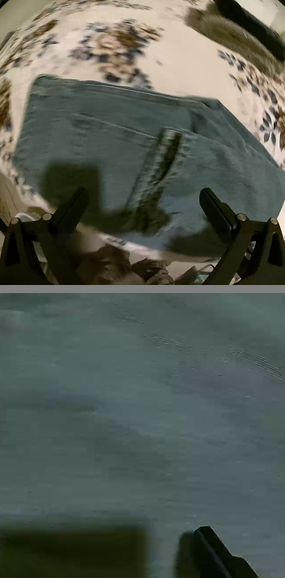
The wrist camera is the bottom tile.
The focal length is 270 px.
Q: So how far is the spot at (196, 404) from the pants @ (95, 420)?
A: 0.061 m
Q: Guess how far the spot at (132, 460) is from the lens.
A: 0.153 m
Q: what is distance of the pants @ (95, 420) to the camera
A: 0.158 m
Q: What is the depth value of the spot at (203, 475)?
A: 0.151 m
Q: From this vantage point, how far off is the spot at (76, 550)?
A: 0.143 m
Q: quick q: the spot at (157, 522) under 0.3 m from the cam? (yes/no)
A: Yes
